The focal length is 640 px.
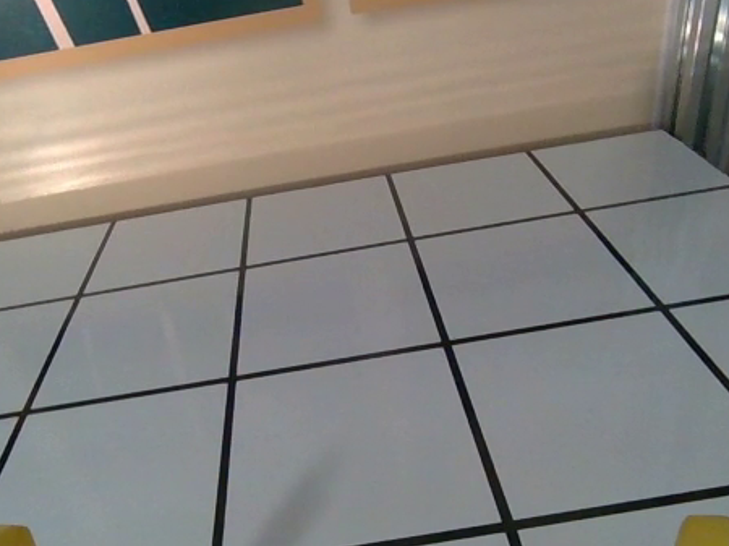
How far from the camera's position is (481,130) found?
1.621 ft

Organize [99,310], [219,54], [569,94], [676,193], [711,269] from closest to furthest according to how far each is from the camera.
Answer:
[711,269]
[99,310]
[676,193]
[219,54]
[569,94]

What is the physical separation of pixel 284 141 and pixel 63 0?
17.0 cm

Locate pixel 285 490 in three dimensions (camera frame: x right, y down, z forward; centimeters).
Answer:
(-2.9, 8.1, 23.2)

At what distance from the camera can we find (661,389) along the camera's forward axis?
0.254 metres

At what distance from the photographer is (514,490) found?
22.1 centimetres

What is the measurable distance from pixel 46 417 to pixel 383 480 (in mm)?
163

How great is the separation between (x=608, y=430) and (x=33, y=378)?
268 mm

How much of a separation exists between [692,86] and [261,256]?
0.333m

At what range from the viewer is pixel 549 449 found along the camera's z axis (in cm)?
23.5

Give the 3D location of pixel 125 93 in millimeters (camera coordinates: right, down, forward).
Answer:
(-169, -126, 453)

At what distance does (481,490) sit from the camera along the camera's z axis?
0.223 meters

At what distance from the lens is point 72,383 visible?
0.994 feet

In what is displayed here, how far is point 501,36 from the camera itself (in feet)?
1.523

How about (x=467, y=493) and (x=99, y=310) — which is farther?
(x=99, y=310)

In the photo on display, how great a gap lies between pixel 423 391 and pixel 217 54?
0.297 m

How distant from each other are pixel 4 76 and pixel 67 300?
0.593 ft

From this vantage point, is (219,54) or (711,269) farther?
(219,54)

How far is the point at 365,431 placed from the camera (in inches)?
9.99

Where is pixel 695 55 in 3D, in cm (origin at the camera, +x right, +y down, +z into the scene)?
(23.1, -15.1, 46.6)

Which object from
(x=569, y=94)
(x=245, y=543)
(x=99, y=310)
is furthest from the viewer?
(x=569, y=94)

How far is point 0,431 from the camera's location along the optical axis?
0.279 m

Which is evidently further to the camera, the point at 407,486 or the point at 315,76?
the point at 315,76
